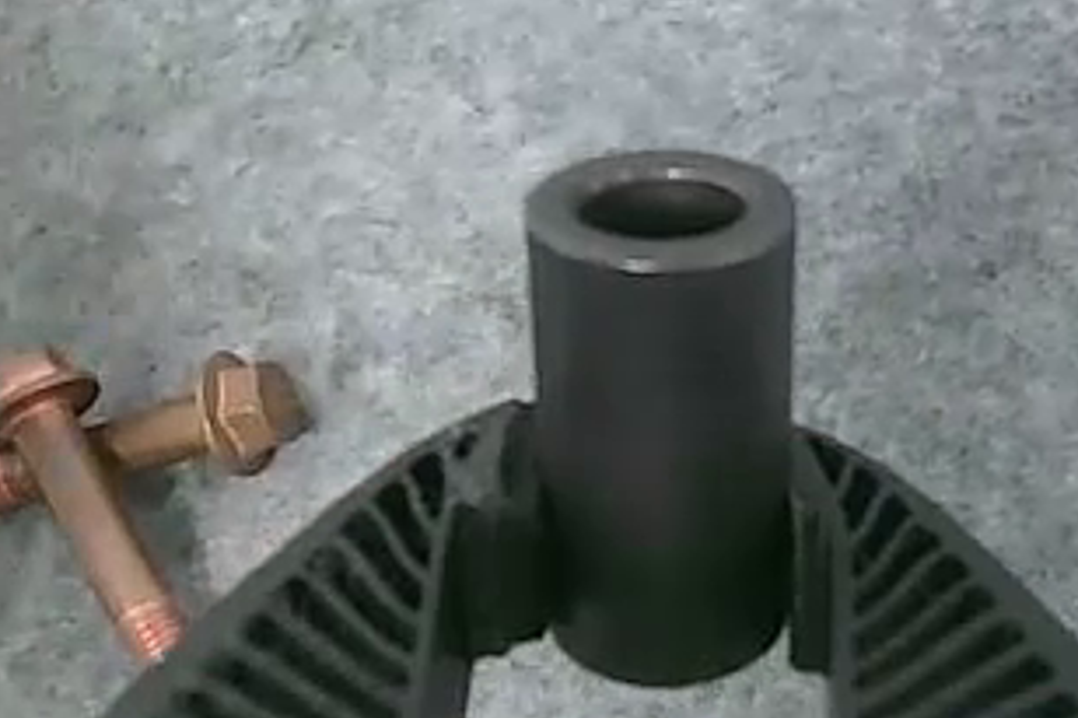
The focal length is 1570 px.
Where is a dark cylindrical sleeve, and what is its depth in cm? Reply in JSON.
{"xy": [659, 362], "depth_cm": 11.1}
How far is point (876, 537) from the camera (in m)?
0.117
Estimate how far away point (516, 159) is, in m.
0.280
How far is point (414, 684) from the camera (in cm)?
9.8
